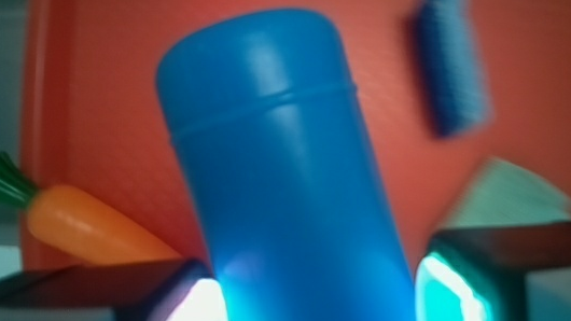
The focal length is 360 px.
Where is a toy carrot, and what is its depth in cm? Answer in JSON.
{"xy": [67, 218], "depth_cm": 15.5}
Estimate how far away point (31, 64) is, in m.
0.16
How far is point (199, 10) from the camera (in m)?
0.18
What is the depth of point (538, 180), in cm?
19.0
